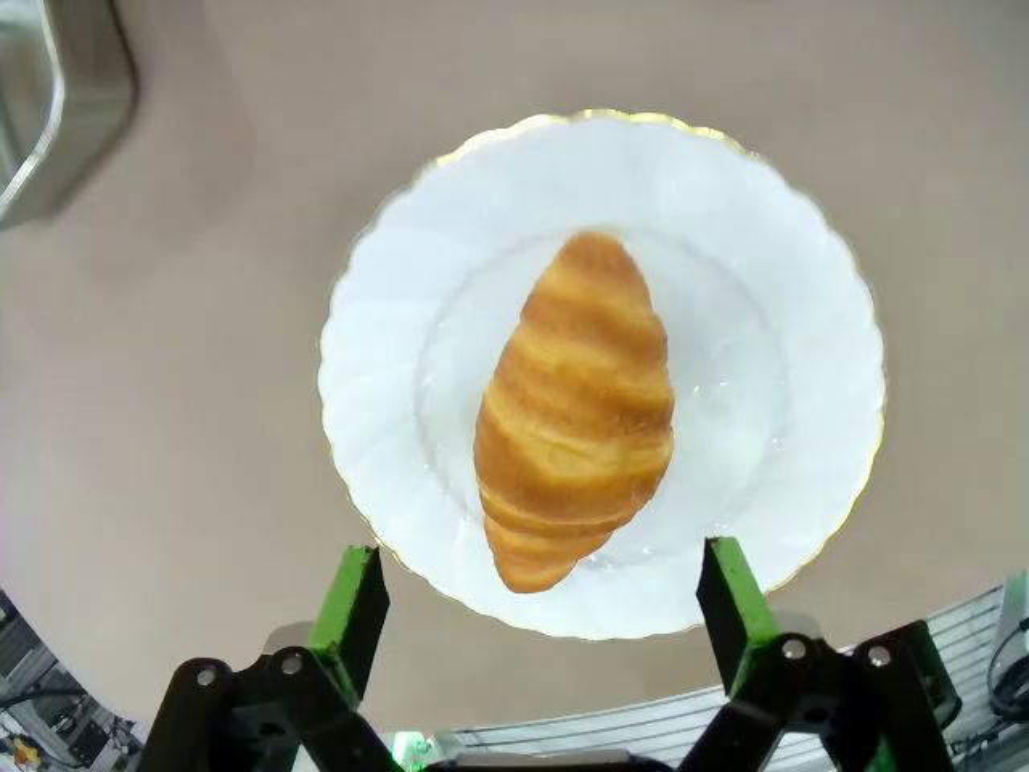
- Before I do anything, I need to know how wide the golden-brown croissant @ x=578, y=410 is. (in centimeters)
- 6.4 centimeters, roughly.
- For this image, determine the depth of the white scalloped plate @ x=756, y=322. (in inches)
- About 7.6 inches from the camera.
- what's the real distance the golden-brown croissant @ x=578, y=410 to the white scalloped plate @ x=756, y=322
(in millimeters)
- I'd say 74 millimeters.
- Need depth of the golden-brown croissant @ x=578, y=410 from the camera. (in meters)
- Estimated at 0.178 meters.
